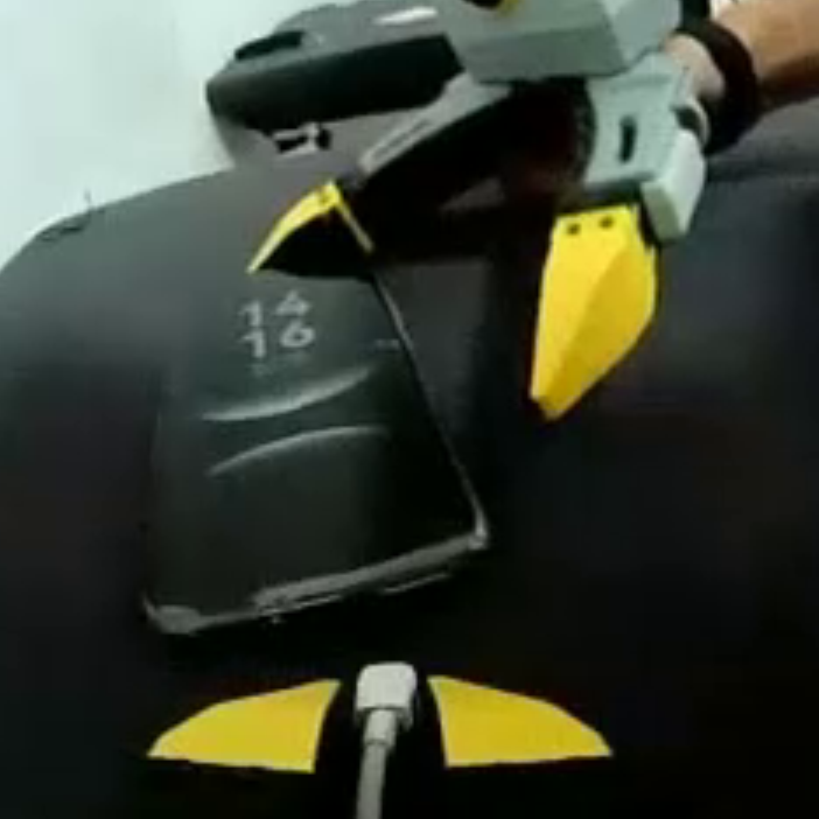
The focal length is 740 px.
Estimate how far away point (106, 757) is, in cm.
12.1
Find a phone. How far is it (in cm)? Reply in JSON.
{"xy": [313, 484], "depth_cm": 17.2}
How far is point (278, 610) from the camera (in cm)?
14.1
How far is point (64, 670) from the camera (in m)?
0.141
